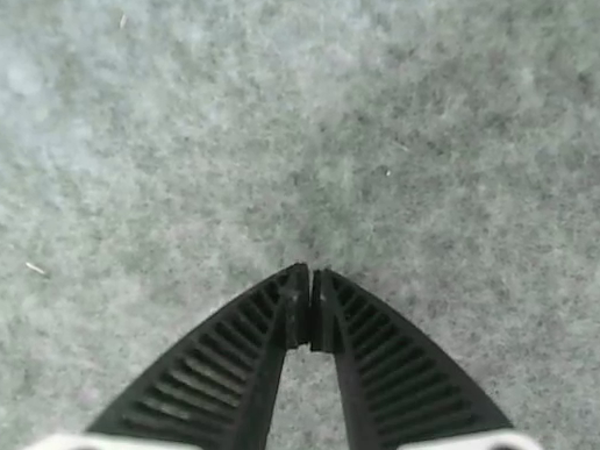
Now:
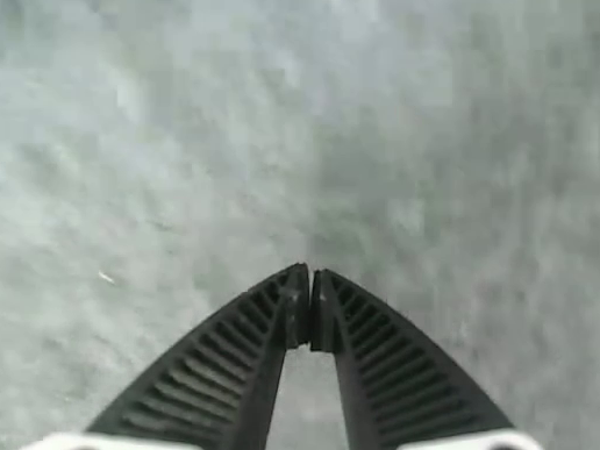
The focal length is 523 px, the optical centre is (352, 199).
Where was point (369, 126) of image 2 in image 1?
[286, 83]
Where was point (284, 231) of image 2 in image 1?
[214, 205]
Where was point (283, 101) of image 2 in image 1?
[191, 66]
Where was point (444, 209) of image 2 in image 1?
[379, 165]
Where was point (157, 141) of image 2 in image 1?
[66, 122]
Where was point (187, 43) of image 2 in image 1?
[81, 14]
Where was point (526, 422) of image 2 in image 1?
[496, 382]
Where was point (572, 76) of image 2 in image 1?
[497, 5]
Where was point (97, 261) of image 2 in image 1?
[26, 254]
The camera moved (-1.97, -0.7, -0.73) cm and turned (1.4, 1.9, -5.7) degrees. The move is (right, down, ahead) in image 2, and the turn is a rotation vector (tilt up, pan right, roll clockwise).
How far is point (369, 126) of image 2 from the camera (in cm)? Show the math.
Same point in image 1: (286, 83)
Lens distortion: small
With the camera's turn undone = (286, 83) rotated by (-1.4, -1.9, 5.7) degrees = (280, 89)
Parallax in x = 280 - 369 = -89 px
Pixels from centre = 280 - 352 = -72 px
Depth = (focal length × move right - pixels from centre × move ahead) / parallax = (523 × (-1.97) - (-72) × (-0.73)) / (-89) = (-1030.31 - 52.56) / (-89) = -1082.87 / (-89) = 12.2 cm
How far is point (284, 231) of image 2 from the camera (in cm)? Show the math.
Same point in image 1: (214, 205)
Lens distortion: small
With the camera's turn undone = (214, 205) rotated by (-1.4, -1.9, 5.7) degrees = (195, 203)
Parallax in x = 195 - 284 = -89 px
Pixels from centre = 195 - 352 = -157 px
Depth = (focal length × move right - pixels from centre × move ahead) / parallax = (523 × (-1.97) - (-157) × (-0.73)) / (-89) = (-1030.31 - 114.61) / (-89) = -1144.92 / (-89) = 12.9 cm
